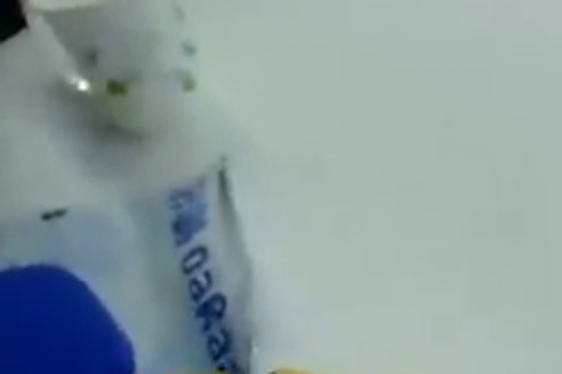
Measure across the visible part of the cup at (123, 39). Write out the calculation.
Real size ≈ 5.2 cm
Edge pixels: (66, 55), (184, 23)
Size in the image = sqrt((184 - 66)^2 + (55 - 23)^2) = 122 px
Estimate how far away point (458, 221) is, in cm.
15.2
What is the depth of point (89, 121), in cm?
25.2
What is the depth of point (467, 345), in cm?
12.2
